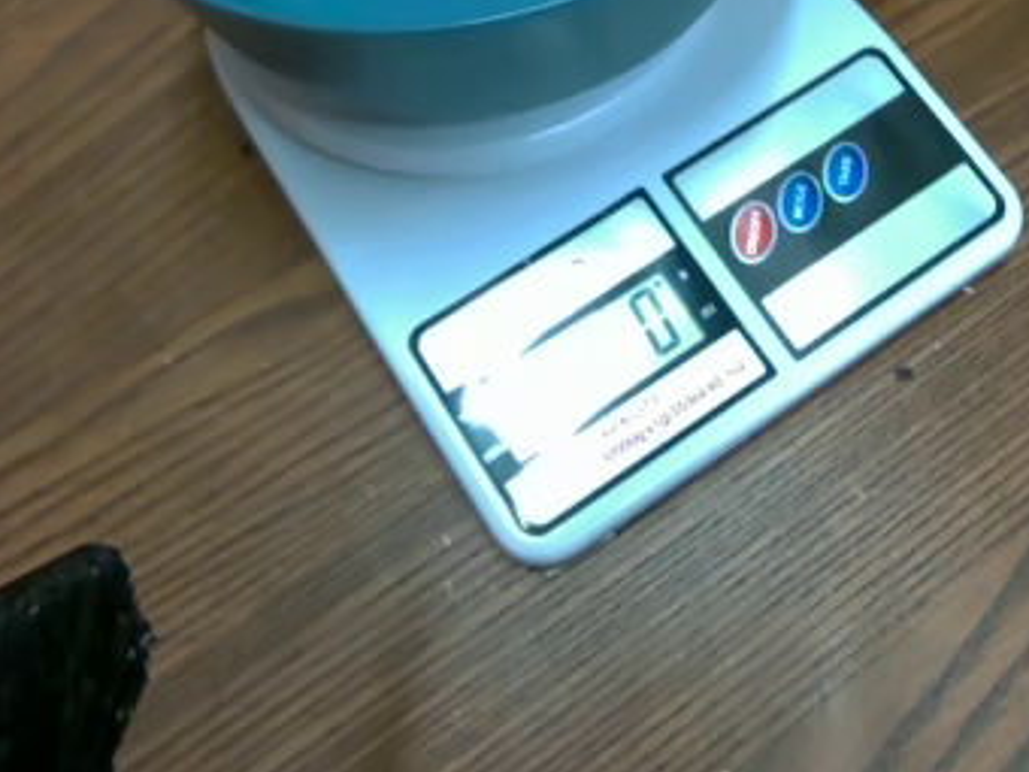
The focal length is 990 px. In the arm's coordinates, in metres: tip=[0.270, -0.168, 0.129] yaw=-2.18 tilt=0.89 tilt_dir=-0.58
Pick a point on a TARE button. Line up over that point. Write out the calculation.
TARE button: pixel (845, 164)
Where the gripper would land: (641, 664)
Offset right in the image: about 0.051 m
Offset up in the image: about 0.115 m
Image right, in the arm's axes = (cos(yaw), sin(yaw)) = (cos(-2.18), sin(-2.18)) = (-0.572, -0.820)
Image up, in the arm's axes = (-sin(yaw), cos(yaw)) = (0.820, -0.572)
Move = offset right * image right + offset up * image up = 0.051 * (-0.572, -0.820) + 0.115 * (0.820, -0.572) = (0.065, -0.108) m
Goal = tip + move = (0.270, -0.168) + (0.065, -0.108) = (0.335, -0.276) m
Length of the move = sqrt(0.065^2 + (-0.108)^2) = 0.126 m
Already lined up (within 0.02 m)? 0.126 >= 0.02, so no
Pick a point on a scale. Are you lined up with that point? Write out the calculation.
Scale: pixel (624, 258)
Where the gripper would land: (641, 664)
Offset right in the image: about -0.004 m
Offset up in the image: about 0.089 m
Image right, in the arm's axes = (cos(yaw), sin(yaw)) = (cos(-2.18), sin(-2.18)) = (-0.572, -0.820)
Image up, in the arm's axes = (-sin(yaw), cos(yaw)) = (0.820, -0.572)
Move = offset right * image right + offset up * image up = -0.004 * (-0.572, -0.820) + 0.089 * (0.820, -0.572) = (0.075, -0.048) m
Goal = tip + move = (0.270, -0.168) + (0.075, -0.048) = (0.345, -0.216) m
Length of the move = sqrt(0.075^2 + (-0.048)^2) = 0.089 m
Lined up (within 0.02 m)? 0.089 >= 0.02, so no
